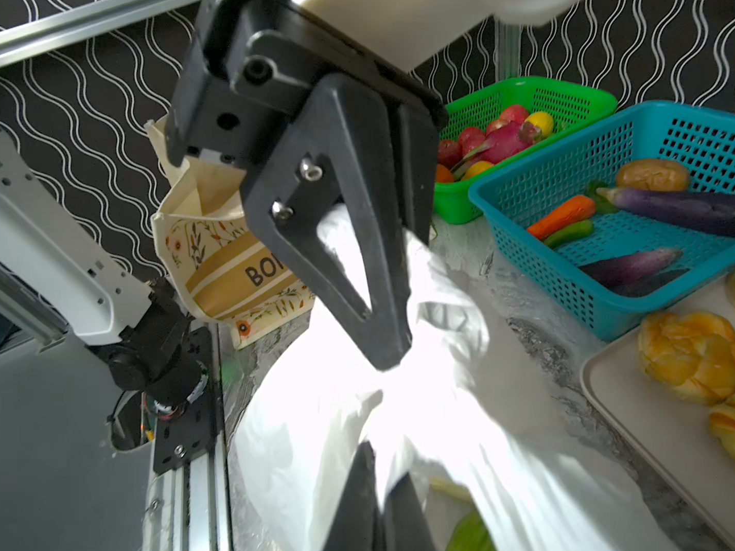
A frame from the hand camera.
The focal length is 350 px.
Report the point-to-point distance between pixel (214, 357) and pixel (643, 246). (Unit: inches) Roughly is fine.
25 inches.

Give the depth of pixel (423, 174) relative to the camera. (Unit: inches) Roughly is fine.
5 inches.

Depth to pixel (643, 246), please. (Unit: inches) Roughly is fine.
18 inches.

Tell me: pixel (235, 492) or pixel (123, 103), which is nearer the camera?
Pixel (235, 492).

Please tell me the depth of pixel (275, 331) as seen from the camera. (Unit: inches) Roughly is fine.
21 inches.

